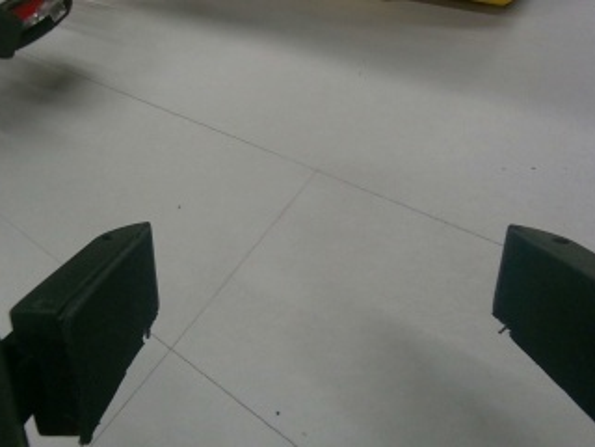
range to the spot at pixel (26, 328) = 6.1 cm
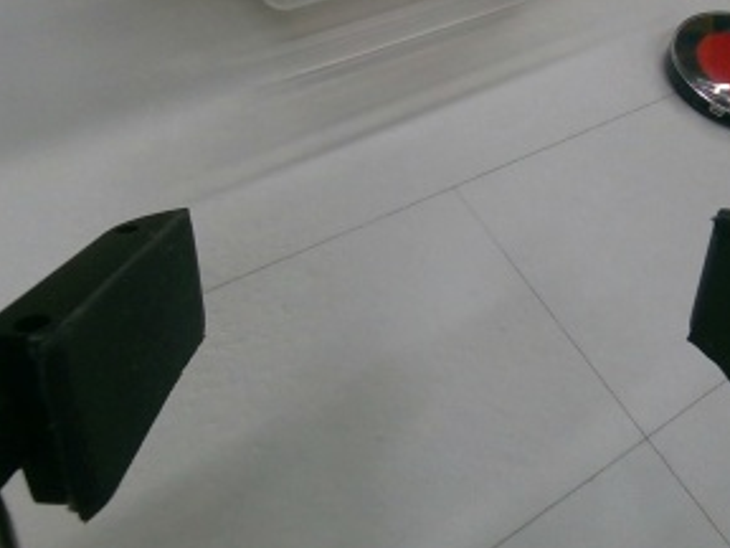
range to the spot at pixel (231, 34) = 21.1 cm
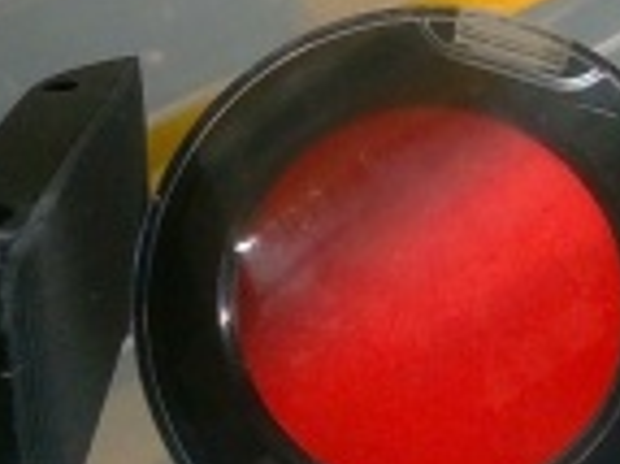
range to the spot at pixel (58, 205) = 7.6 cm
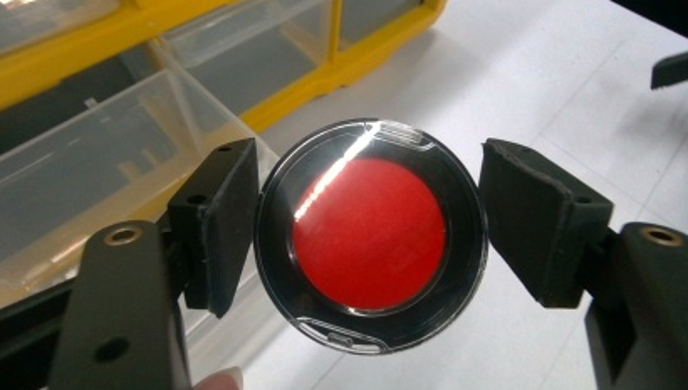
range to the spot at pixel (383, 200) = 8.7 cm
